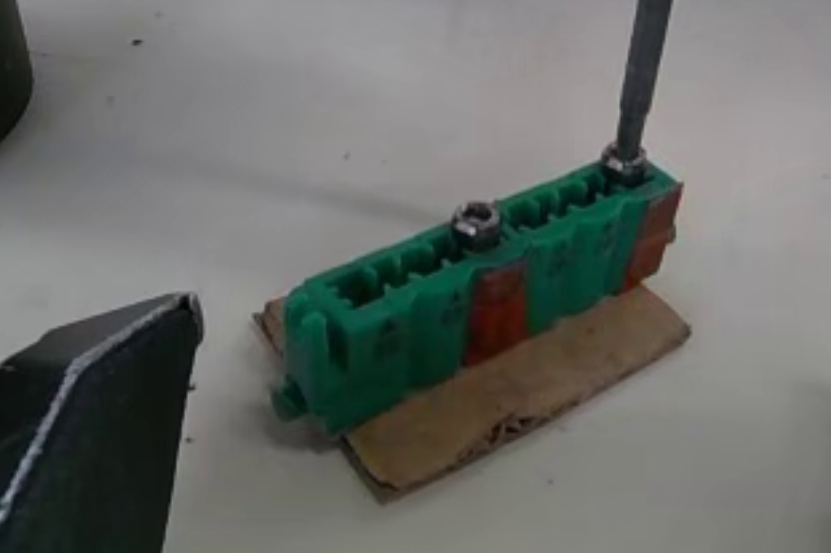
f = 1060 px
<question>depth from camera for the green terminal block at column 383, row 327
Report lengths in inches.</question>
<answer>Along the camera's viewing axis, the green terminal block at column 383, row 327 is 4.0in out.</answer>
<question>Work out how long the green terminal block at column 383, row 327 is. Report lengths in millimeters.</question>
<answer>In the real world, the longest dimension of the green terminal block at column 383, row 327 is about 48mm.</answer>
